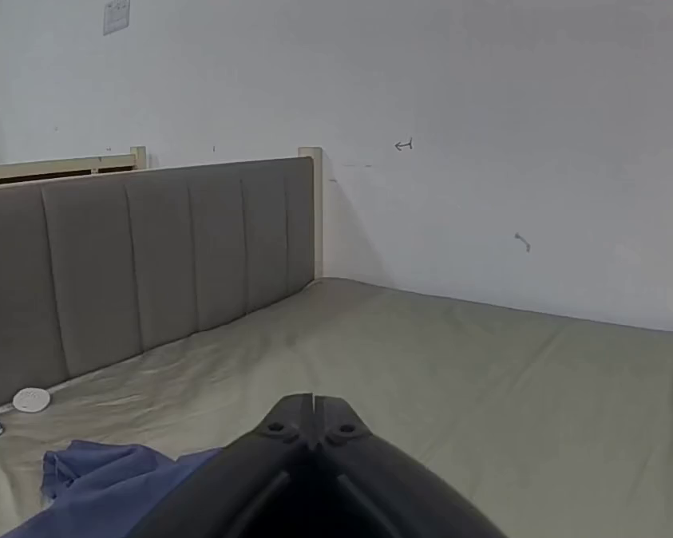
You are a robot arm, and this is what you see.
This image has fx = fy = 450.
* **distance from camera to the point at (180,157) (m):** 1.642
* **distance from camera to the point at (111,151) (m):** 1.879
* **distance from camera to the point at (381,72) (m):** 1.163
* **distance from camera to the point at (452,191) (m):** 1.150
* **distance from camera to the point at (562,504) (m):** 0.472
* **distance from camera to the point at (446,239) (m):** 1.193
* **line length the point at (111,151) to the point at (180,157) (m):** 0.513
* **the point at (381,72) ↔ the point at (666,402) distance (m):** 1.039
